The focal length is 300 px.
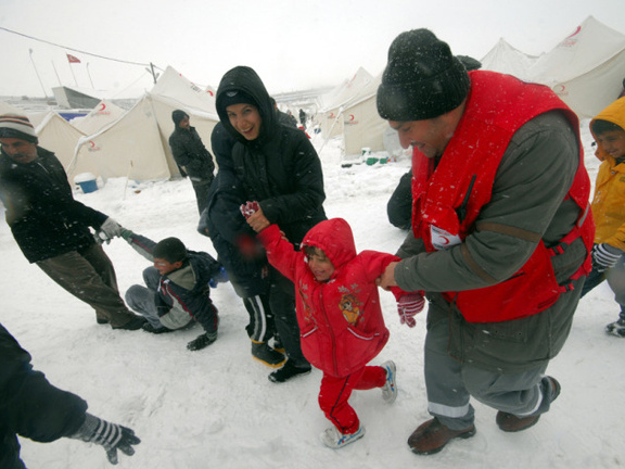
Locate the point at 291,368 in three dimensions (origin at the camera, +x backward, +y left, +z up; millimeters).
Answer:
(-2224, 154, -1004)

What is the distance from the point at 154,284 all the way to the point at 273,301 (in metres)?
1.35

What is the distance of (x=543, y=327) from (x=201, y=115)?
11.3 m

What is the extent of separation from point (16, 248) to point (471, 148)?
27.6 ft

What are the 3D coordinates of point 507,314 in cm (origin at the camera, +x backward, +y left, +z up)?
(-114, -78, -32)

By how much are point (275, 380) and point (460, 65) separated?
2.18 meters

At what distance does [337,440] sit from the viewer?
5.51ft

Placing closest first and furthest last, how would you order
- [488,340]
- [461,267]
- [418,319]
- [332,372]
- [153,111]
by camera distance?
[461,267] < [488,340] < [332,372] < [418,319] < [153,111]

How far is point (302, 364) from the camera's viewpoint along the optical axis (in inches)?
87.8

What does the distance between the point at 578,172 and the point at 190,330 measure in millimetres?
3025

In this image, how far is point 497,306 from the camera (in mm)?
1145

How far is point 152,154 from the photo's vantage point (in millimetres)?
10374

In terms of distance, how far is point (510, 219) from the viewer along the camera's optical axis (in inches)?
34.2

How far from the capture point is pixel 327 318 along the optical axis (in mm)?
1564

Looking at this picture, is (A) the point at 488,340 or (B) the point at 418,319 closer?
(A) the point at 488,340

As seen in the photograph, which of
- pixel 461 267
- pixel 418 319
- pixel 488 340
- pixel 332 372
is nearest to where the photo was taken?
pixel 461 267

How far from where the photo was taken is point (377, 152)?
37.9 ft

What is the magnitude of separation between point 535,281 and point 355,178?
283 inches

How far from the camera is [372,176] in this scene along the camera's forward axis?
799cm

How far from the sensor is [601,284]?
2.61 m

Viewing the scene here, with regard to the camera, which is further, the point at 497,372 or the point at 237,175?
the point at 237,175

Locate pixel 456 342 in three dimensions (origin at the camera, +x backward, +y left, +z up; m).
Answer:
(-1.35, -0.67, -0.51)

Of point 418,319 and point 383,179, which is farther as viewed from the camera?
point 383,179
